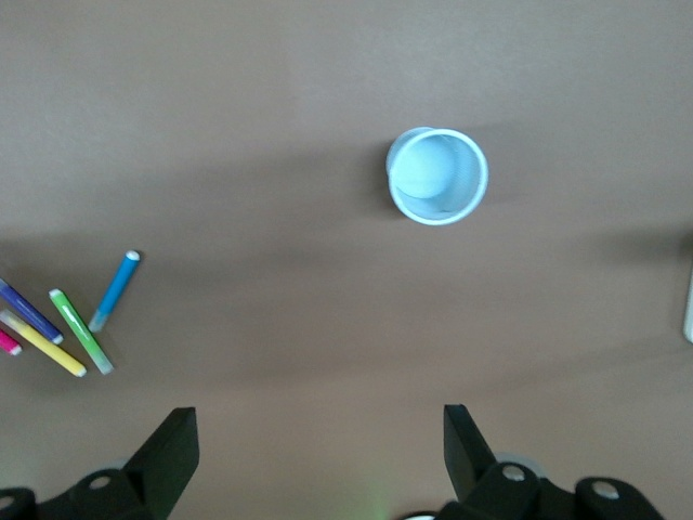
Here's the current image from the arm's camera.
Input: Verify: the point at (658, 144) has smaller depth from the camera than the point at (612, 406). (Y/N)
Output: Y
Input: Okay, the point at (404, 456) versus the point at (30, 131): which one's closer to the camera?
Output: the point at (30, 131)
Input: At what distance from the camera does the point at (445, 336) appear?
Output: 554 mm
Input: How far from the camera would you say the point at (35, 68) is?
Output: 465 mm
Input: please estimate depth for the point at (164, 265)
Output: 540 mm
